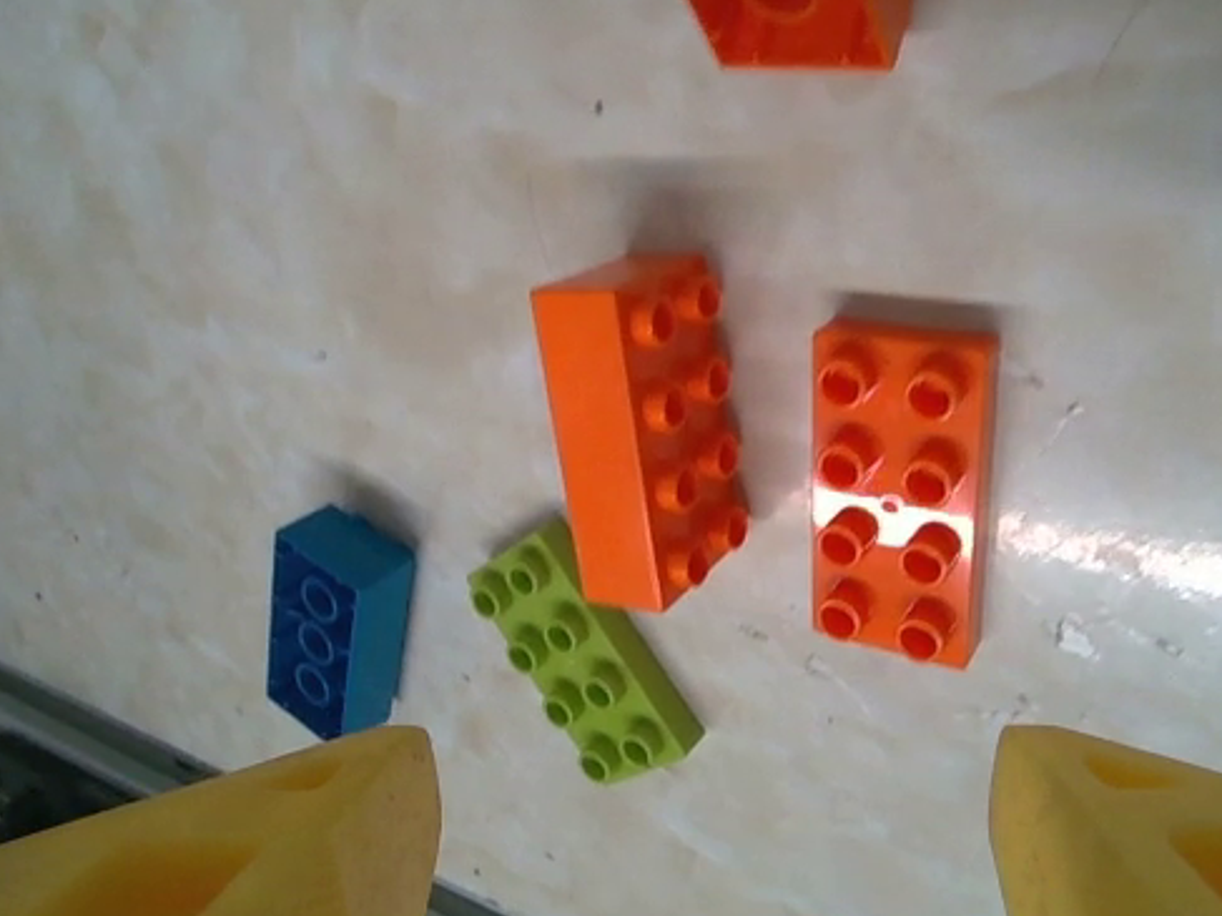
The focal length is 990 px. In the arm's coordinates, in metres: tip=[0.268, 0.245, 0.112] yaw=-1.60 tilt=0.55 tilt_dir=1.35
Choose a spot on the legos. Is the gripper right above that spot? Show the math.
Legos: at (907, 490)
Spot straight below the gripper: (990, 446)
Offset right in the image ≈ -0.012 m
Offset up in the image ≈ -0.008 m
Image right, in the arm's axes = (cos(yaw), sin(yaw)) = (cos(-1.60), sin(-1.60)) = (-0.029, -1.000)
Image up, in the arm's axes = (-sin(yaw), cos(yaw)) = (1.000, -0.029)
Move = offset right × image right + offset up × image up = -0.012 × (-0.029, -1.000) + (-0.008) × (1.000, -0.029) = (-0.008, 0.012) m
Target = tip + move = (0.268, 0.245) + (-0.008, 0.012) = (0.260, 0.257) m
Length of the move = √((-0.008)² + 0.012²) = 0.014 m
Lined up (within 0.02 m)? 0.014 < 0.02, so yes
